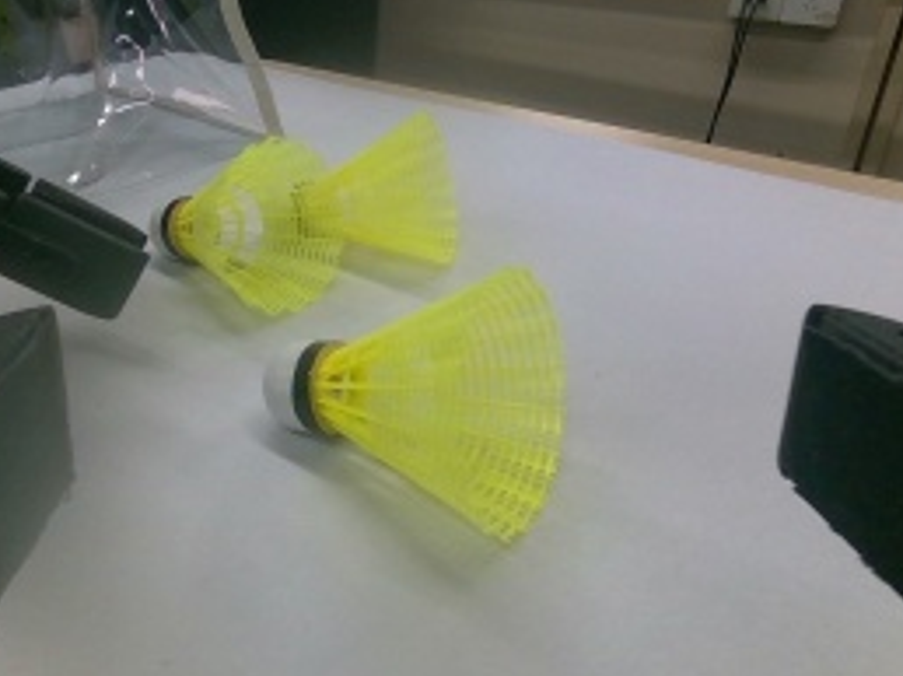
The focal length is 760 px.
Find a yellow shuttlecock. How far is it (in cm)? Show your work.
Location: (236, 229)
Edges: (220, 175), (310, 301)
Size in the image = √((310 − 220)² + (301 − 175)²) = 155 px
Actual size ≈ 5.9 cm
Depth = focal length × actual size ÷ size in the image = 760 × 5.9 ÷ 155 = 28.9 cm
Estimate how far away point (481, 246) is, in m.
0.333
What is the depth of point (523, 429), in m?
0.208
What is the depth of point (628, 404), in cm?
23.4
